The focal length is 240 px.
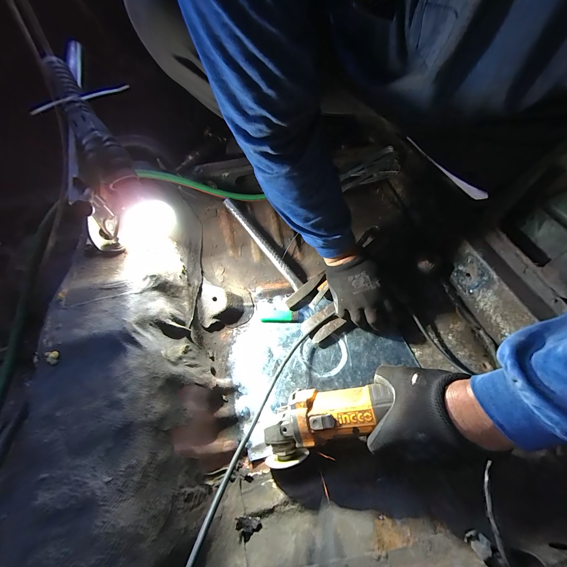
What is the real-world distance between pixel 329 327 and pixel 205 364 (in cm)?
23.4

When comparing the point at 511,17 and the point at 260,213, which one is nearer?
the point at 511,17

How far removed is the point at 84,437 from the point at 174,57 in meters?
0.43

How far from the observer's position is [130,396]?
0.26 m

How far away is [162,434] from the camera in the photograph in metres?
0.27

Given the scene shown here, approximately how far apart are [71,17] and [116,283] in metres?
0.46

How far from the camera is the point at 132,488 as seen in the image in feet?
0.75

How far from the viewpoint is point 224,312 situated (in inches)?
18.46

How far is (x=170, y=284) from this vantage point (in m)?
0.38

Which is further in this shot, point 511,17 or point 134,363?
point 134,363

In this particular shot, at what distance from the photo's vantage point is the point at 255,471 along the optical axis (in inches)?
14.06

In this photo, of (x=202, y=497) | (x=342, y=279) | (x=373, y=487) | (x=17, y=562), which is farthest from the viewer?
(x=342, y=279)

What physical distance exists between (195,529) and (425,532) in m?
0.27

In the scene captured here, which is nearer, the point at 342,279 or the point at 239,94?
the point at 239,94

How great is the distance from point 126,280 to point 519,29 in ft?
1.47

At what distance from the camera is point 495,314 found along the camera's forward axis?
40.3 cm

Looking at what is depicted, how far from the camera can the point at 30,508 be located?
21.8 cm

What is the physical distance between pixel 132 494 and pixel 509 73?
50.4cm

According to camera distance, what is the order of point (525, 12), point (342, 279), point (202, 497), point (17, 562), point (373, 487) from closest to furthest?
point (525, 12)
point (17, 562)
point (202, 497)
point (373, 487)
point (342, 279)

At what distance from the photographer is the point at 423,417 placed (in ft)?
0.82

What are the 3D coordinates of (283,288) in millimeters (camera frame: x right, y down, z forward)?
(0, 11, 534)

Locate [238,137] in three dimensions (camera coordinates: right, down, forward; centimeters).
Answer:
(-5.5, -17.6, 29.4)

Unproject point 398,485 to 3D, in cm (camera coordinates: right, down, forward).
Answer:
(15.9, 28.0, 33.7)
